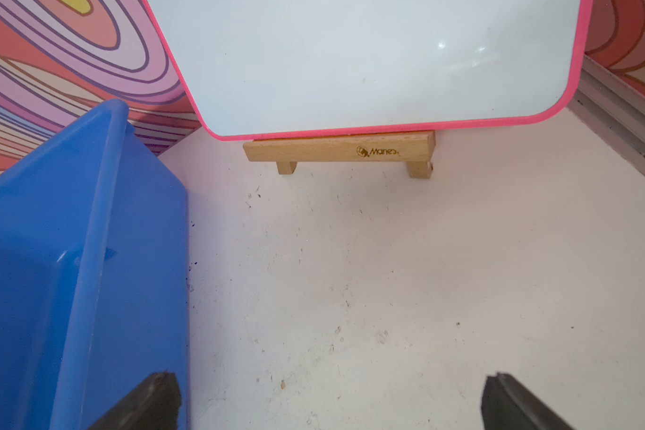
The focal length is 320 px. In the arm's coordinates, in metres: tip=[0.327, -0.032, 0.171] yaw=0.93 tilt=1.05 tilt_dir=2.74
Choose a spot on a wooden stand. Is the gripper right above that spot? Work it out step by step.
Wooden stand: pixel (409, 148)
Spot straight below the gripper: (425, 408)
Error right in the image ≈ 0.019 m (measured parallel to the ground, though from here the point appears left of the landing spot)
Error up in the image ≈ 0.168 m
Image right, in the arm's axes = (cos(yaw), sin(yaw)) = (cos(0.93), sin(0.93)) = (0.598, 0.802)
Image up, in the arm's axes = (-sin(yaw), cos(yaw)) = (-0.802, 0.598)
Move = error right × image right + error up × image up = 0.019 × (0.598, 0.802) + 0.168 × (-0.802, 0.598) = (-0.123, 0.116) m
Target = tip + move = (0.327, -0.032) + (-0.123, 0.116) = (0.204, 0.084) m
Length of the move = √((-0.123)² + 0.116²) = 0.169 m
Lined up (within 0.02 m)? 0.169 ≥ 0.02, so no
